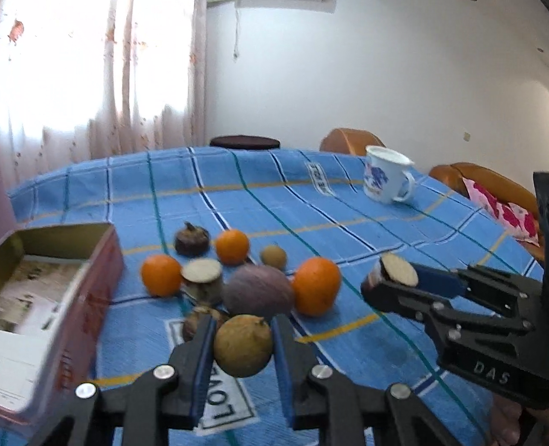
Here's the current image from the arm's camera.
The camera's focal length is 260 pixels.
**Which one is more in the foreground, the open pink tin box seen at (104, 264) or the small round brown fruit seen at (243, 346)?
[A] the small round brown fruit
[B] the open pink tin box**
A

**Is the purple fruit seen at (257, 292) more remote from the camera than the white mug seen at (385, 181)?
[A] Yes
[B] No**
B

**What's the depth of the surface at (326, 67) in this frame?
[A] 219.4 centimetres
[B] 346.8 centimetres**
A

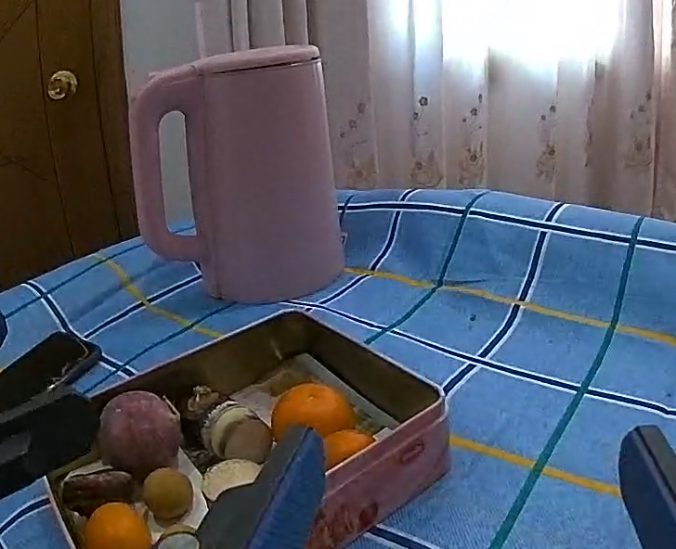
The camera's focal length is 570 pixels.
**Which one is more in the foreground, the surface at (34, 432) or the surface at (117, 330)?
[A] the surface at (117, 330)
[B] the surface at (34, 432)**
B

**Is the surface at (660, 236) more remote from the camera than the surface at (33, 72)?
[A] Yes
[B] No**
B

**What's the depth of the surface at (448, 197) in this frame?
[A] 54.2 centimetres
[B] 26.5 centimetres
[C] 12.9 centimetres**
A

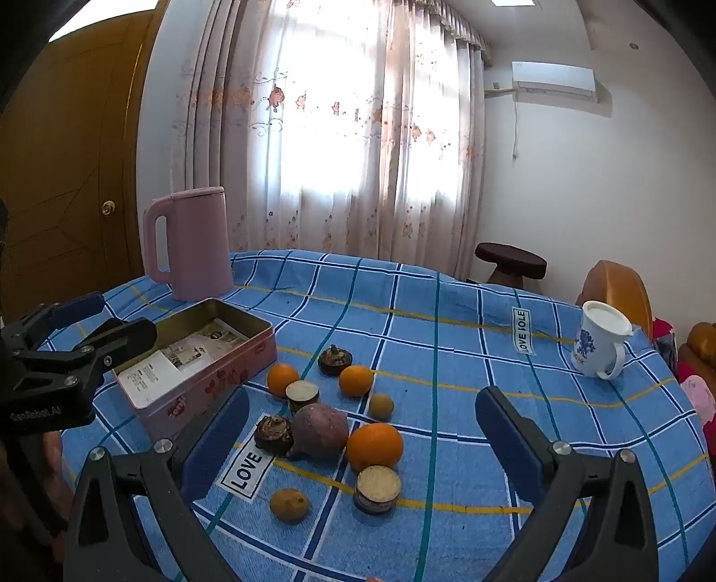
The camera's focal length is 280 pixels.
**Which one is more in the foreground, the surface at (539, 271) or the pink kettle seen at (190, 244)?
[A] the surface at (539, 271)
[B] the pink kettle seen at (190, 244)**
B

**Is the surface at (146, 329) more remote from the camera than the blue checked tablecloth seen at (448, 323)?
[A] Yes
[B] No**
B

**What's the depth of the open pink tin seen at (215, 381) in this frame?
[A] 25.2 centimetres
[B] 37.0 centimetres**
A

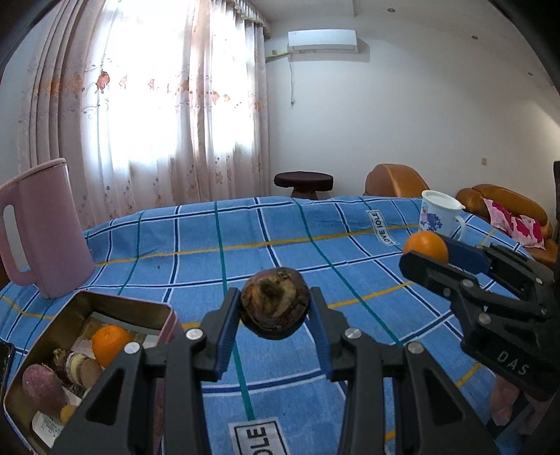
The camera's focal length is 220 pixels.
**Which one is more in the foreground, the orange fruit seen at (425, 245) or the white flowered mug seen at (439, 215)?
[A] the white flowered mug
[B] the orange fruit**
B

**Is the open metal tin seen at (122, 306) more remote from the camera than the counter seen at (244, 238)?
[A] Yes
[B] No**
B

**What's the depth of the surface at (217, 116) in this frame?
[A] 146.6 centimetres
[B] 70.8 centimetres**
A

